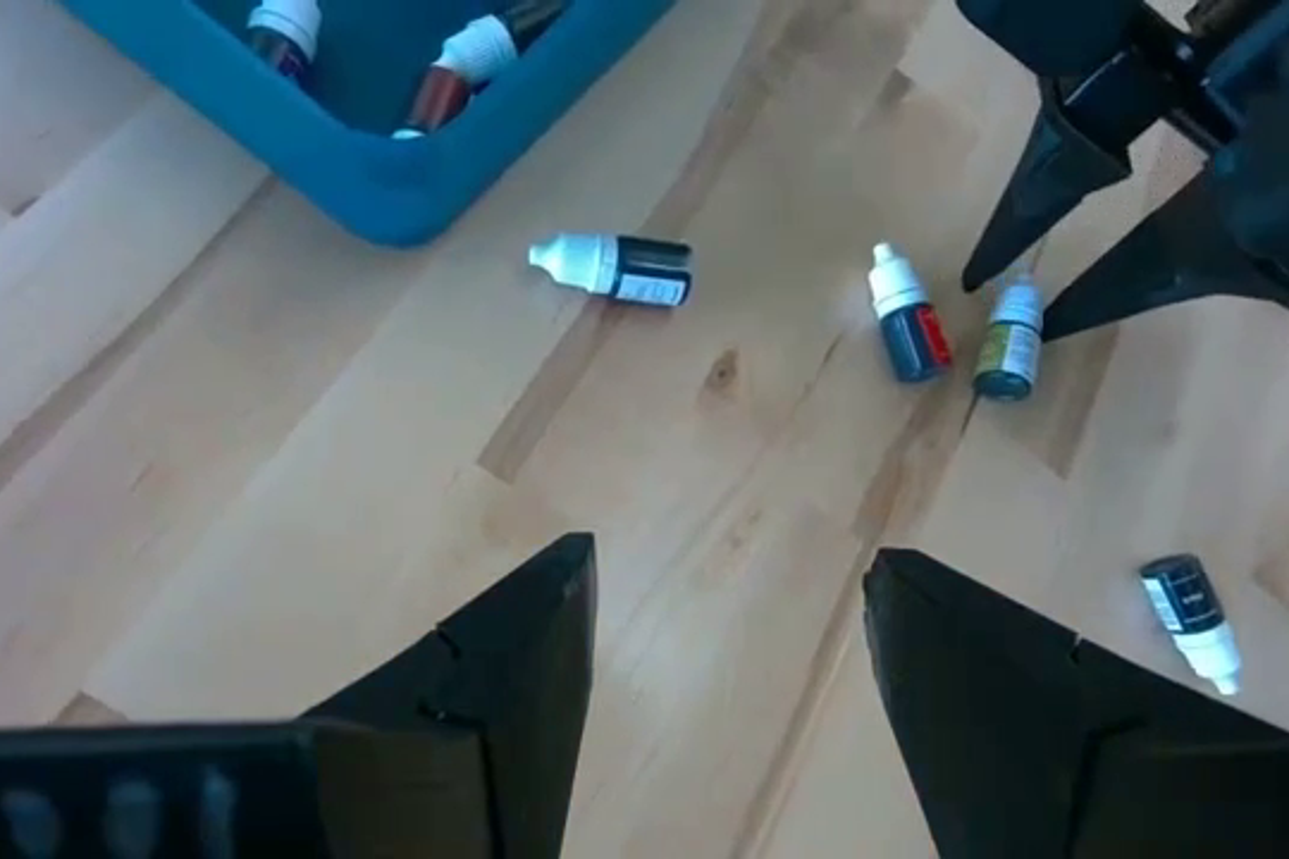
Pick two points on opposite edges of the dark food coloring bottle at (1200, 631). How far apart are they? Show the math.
Actual size ≈ 5.1 cm
Opposite edges: (1164, 559), (1232, 693)
Apparent size = √((1232 - 1164)² + (693 - 559)²) = 150 px
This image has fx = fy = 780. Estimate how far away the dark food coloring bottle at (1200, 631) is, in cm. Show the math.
Distance = focal length · actual size / apparent size = 780 · 5.1 / 150 = 26.5 cm
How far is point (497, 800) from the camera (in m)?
0.062
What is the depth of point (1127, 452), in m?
0.290
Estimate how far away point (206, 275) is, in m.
0.209
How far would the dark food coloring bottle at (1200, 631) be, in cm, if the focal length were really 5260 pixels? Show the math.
Distance = focal length · actual size / apparent size = 5260 · 5.1 / 150 = 178.8 cm
